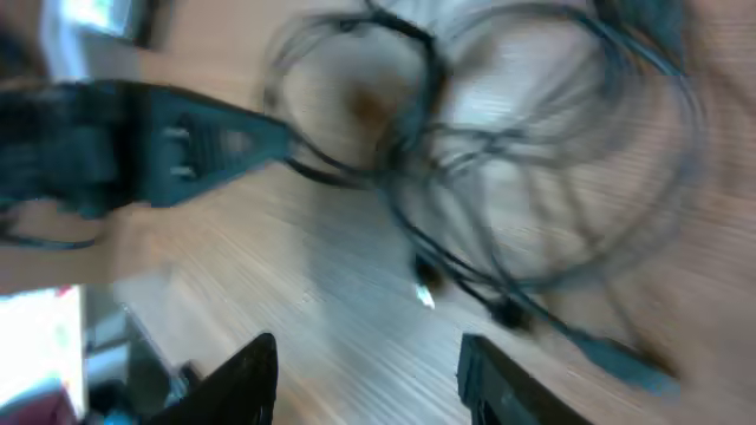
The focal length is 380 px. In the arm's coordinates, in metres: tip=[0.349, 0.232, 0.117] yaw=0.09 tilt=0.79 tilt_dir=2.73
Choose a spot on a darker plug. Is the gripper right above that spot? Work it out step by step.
Darker plug: pixel (625, 368)
Where the gripper would land: (543, 267)
Gap right in the image ≈ 0.037 m
Gap up in the image ≈ -0.039 m
Image right, in the arm's axes = (cos(yaw), sin(yaw)) = (cos(0.09), sin(0.09)) = (0.996, 0.090)
Image up, in the arm's axes = (-sin(yaw), cos(yaw)) = (-0.090, 0.996)
Move = gap right · image right + gap up · image up = 0.037 · (0.996, 0.090) + (-0.039) · (-0.090, 0.996) = (0.040, -0.036) m
Goal = tip + move = (0.349, 0.232) + (0.040, -0.036) = (0.389, 0.196) m
Length of the move = √(0.040² + (-0.036)²) = 0.054 m
Lined up (within 0.02 m)? 0.054 ≥ 0.02, so no
